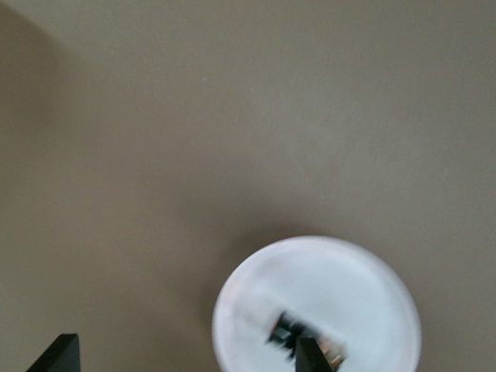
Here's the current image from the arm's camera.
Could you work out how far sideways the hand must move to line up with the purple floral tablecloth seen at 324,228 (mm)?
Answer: Not in frame.
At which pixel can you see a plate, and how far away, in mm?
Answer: 356,286, 341 mm
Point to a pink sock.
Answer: Not found.
